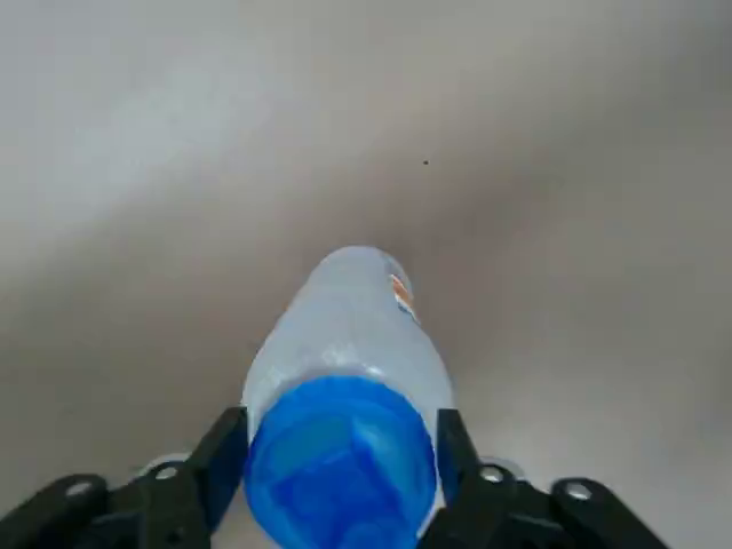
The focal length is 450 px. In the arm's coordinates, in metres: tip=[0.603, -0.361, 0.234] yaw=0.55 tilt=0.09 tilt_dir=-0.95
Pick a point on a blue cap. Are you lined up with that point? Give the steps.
Blue cap: pixel (339, 468)
Going straight down, the gripper lands at: (344, 424)
Offset right in the picture ≈ 0.001 m
Offset up in the picture ≈ 0.008 m, ignoring height (the point only appears below the landing spot because of the viewpoint)
Picture right, in the arm's axes = (cos(yaw), sin(yaw)) = (cos(0.55), sin(0.55)) = (0.853, 0.523)
Picture up, in the arm's axes = (-sin(yaw), cos(yaw)) = (-0.523, 0.853)
Move = offset right * picture right + offset up * picture up = 0.001 * (0.853, 0.523) + 0.008 * (-0.523, 0.853) = (-0.003, 0.007) m
Goal = tip + move = (0.603, -0.361) + (-0.003, 0.007) = (0.600, -0.354) m
Length of the move = sqrt((-0.003)^2 + 0.007^2) = 0.008 m
Lined up (within 0.02 m)? 0.008 < 0.02, so yes
